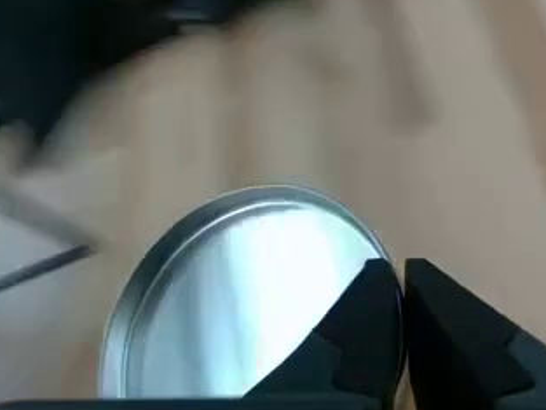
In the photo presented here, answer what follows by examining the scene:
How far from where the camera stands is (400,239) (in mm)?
328

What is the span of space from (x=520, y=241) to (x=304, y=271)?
20.2cm

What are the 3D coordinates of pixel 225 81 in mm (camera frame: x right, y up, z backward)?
(-38, 104, -478)

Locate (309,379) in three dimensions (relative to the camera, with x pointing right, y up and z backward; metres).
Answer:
(0.004, -0.019, -0.063)

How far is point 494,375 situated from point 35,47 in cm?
19.9

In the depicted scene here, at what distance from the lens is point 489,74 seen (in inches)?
13.59

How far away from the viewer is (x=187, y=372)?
13.3cm

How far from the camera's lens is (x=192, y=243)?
0.15 metres

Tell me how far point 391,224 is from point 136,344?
0.22 meters

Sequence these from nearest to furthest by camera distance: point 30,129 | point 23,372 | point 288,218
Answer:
point 288,218, point 30,129, point 23,372

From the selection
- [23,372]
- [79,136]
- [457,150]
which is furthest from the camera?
[79,136]

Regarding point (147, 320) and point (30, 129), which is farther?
point (30, 129)

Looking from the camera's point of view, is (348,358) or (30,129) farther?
(30,129)

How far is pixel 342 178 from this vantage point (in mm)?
369

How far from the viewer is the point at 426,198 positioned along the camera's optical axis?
33.1 cm

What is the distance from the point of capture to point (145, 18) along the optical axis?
554 mm

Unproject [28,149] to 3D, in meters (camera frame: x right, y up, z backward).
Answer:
(-0.082, 0.019, -0.202)

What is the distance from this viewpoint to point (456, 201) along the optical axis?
319 millimetres

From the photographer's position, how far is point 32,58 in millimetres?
209

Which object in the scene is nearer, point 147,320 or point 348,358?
point 348,358

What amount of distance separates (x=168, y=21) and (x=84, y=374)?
318mm

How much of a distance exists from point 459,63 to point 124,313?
0.29 metres
